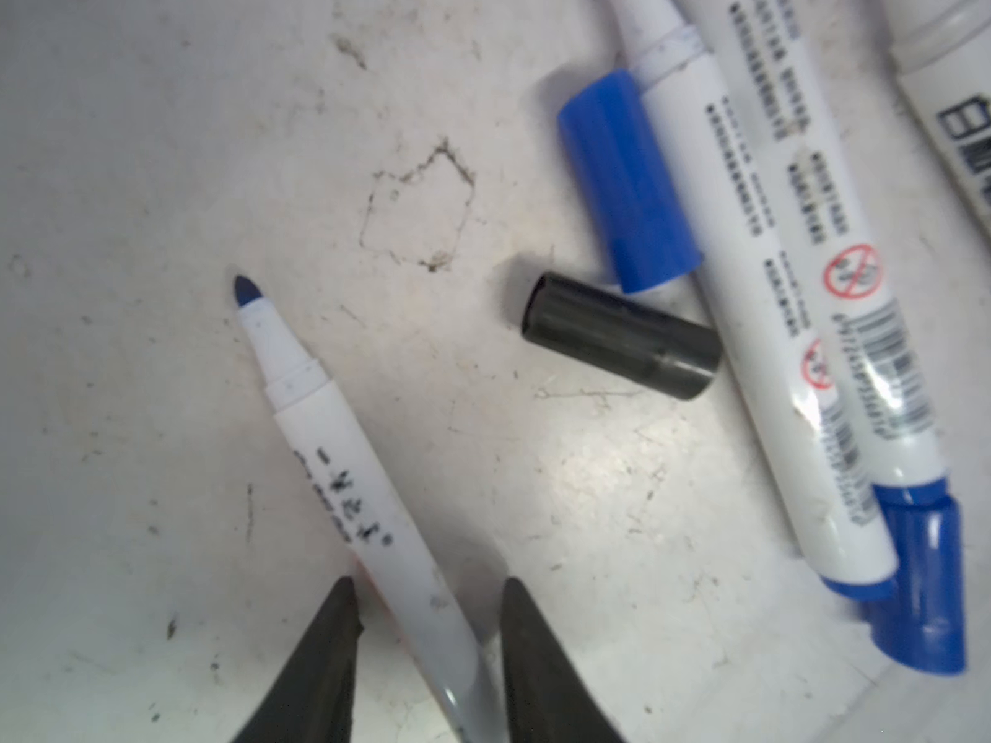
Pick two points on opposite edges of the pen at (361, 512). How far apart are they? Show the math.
True size: about 1.4 cm
Edge pixels: (335, 527), (396, 493)
Size in pixels = sqrt((396 - 335)^2 + (527 - 493)^2) = 70 px
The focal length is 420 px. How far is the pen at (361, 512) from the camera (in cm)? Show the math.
Depth = focal length * true size / size in pixels = 420 * 1.4 / 70 = 8.4 cm
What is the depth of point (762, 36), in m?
0.07
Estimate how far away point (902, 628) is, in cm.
8.4
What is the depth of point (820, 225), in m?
0.07
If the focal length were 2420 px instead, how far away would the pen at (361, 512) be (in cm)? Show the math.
Depth = focal length * true size / size in pixels = 2420 * 1.4 / 70 = 48.4 cm
